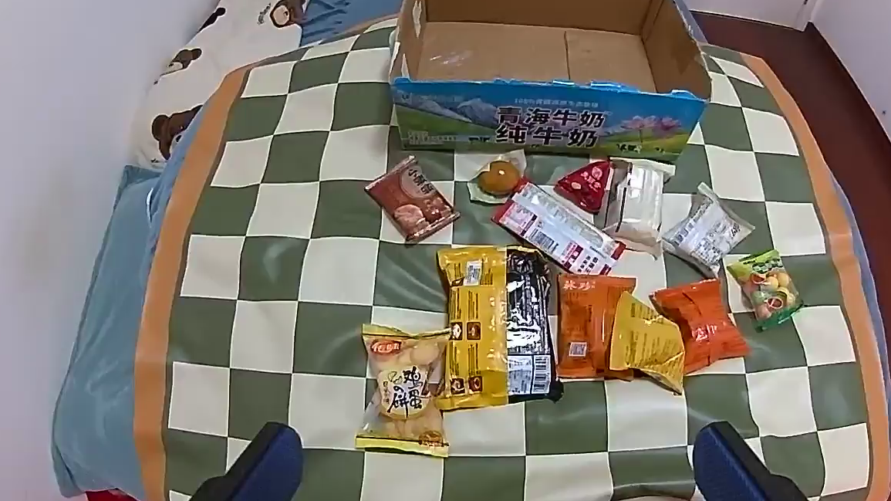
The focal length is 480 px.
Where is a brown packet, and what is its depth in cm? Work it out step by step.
Position in the image: (411, 197)
Edges: (391, 218), (433, 185)
Size in pixels = sqrt((433 - 391)**2 + (218 - 185)**2) = 53 px
Actual size ~ 5.3 cm
Distance = focal length * actual size / size in pixels = 480 * 5.3 / 53 = 48.0 cm
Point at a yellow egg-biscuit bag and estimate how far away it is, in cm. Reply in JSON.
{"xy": [405, 389], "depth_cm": 40.0}
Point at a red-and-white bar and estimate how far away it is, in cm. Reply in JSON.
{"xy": [559, 228], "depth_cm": 45.5}
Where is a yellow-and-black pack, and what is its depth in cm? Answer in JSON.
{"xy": [497, 337], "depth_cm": 42.0}
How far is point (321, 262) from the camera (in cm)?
43.3
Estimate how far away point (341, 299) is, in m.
0.42
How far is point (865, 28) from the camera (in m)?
1.41
